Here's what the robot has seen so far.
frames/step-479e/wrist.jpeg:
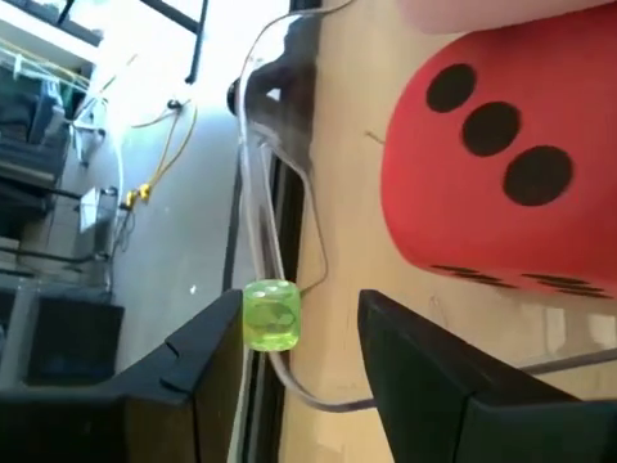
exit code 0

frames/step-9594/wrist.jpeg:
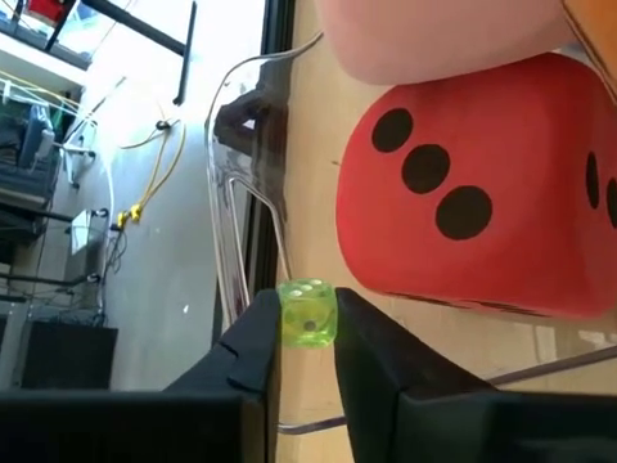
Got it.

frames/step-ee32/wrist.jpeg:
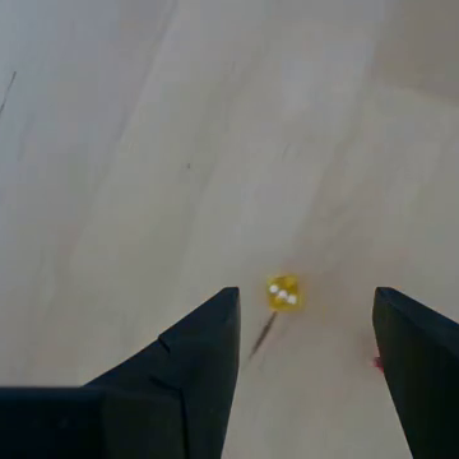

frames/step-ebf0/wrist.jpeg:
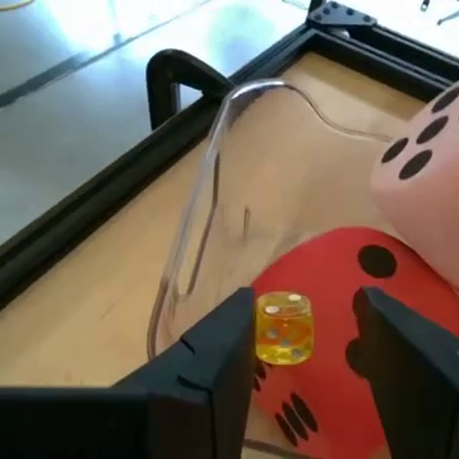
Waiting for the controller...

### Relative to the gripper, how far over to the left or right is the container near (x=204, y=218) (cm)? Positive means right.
-5.4

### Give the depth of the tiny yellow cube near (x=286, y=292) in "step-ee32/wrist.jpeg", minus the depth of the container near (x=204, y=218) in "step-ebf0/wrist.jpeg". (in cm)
-8.3

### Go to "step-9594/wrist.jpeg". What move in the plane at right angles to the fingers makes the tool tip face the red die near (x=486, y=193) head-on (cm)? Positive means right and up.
+5.8, +2.5

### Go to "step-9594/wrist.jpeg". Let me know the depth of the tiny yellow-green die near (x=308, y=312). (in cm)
9.8

